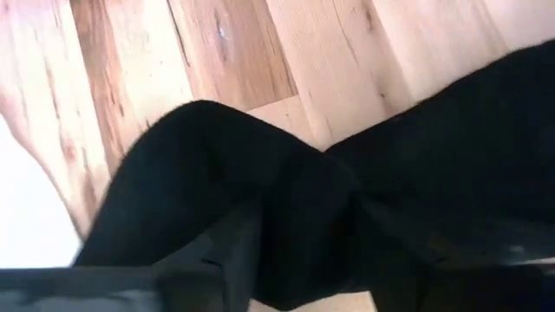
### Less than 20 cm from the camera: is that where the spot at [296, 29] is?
yes

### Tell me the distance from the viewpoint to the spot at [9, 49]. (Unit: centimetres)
10.5

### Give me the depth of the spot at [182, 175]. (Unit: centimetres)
9.5

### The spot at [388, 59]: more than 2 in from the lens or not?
yes

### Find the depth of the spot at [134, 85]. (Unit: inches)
4.1

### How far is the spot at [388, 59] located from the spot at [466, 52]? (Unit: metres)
0.029

